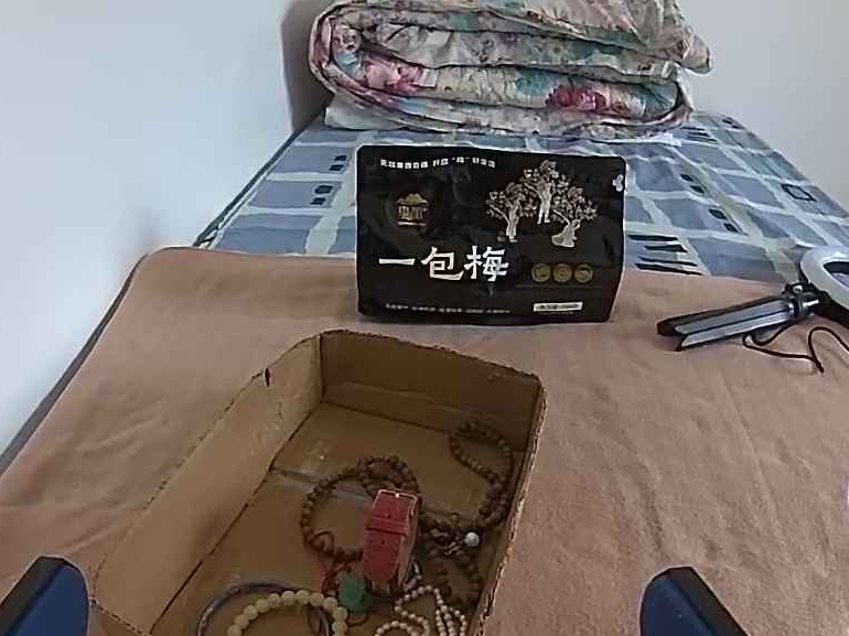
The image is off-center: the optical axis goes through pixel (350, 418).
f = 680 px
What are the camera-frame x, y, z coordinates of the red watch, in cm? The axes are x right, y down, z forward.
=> (1.5, 8.0, 32.5)
